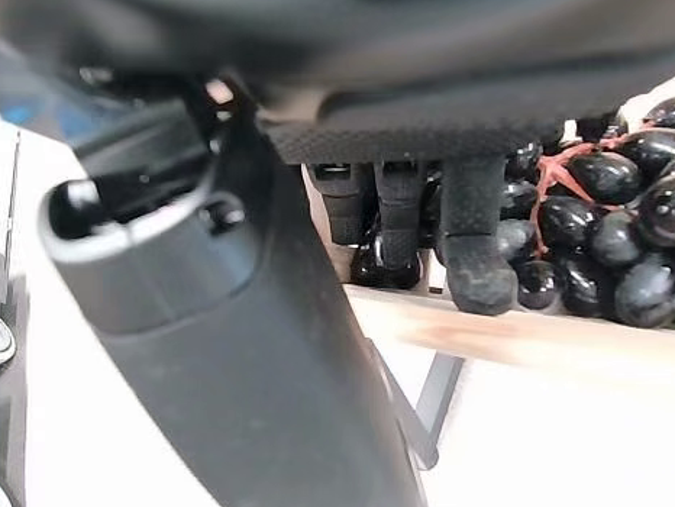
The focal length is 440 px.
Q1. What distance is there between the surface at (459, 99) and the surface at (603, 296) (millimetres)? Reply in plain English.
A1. The real-world distance between the surface at (459, 99) and the surface at (603, 296) is approximately 111 millimetres.

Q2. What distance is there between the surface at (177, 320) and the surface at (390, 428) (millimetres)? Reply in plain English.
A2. The real-world distance between the surface at (177, 320) and the surface at (390, 428) is approximately 45 millimetres.

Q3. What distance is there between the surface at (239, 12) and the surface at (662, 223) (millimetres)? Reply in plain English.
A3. The real-world distance between the surface at (239, 12) and the surface at (662, 223) is approximately 130 millimetres.

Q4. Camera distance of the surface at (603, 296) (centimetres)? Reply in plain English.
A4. Along the camera's viewing axis, the surface at (603, 296) is 13.6 centimetres out.

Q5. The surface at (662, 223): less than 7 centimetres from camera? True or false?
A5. false

